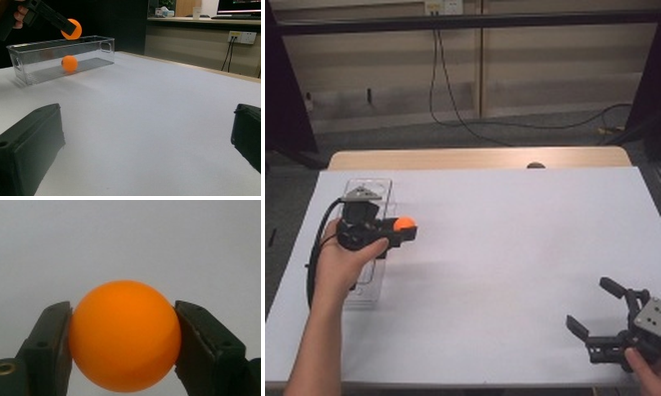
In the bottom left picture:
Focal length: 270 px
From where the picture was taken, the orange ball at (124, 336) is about 72 mm away.
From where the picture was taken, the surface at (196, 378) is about 81 mm away.
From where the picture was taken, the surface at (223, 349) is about 71 mm away.
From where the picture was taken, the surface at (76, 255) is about 265 mm away.
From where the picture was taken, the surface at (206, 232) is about 354 mm away.
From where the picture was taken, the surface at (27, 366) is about 69 mm away.
